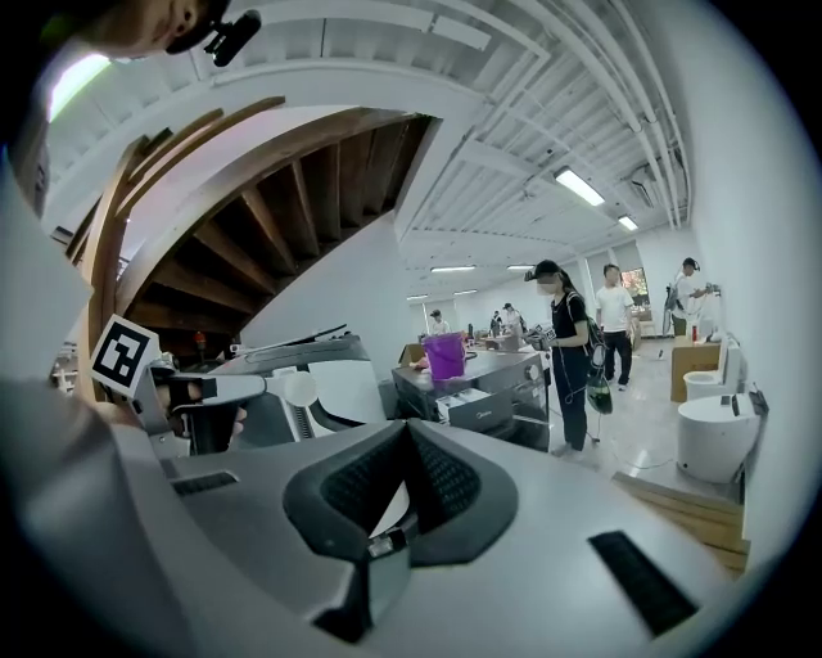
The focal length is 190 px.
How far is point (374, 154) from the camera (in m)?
1.174
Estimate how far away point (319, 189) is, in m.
1.086
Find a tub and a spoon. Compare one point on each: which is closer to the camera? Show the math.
Tub: pixel (447, 354), depth ≈ 70.9 cm
Spoon: pixel (298, 386), depth ≈ 23.0 cm
Comparison: 23.0 < 70.9
Closer to the camera: spoon
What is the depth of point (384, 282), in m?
2.078
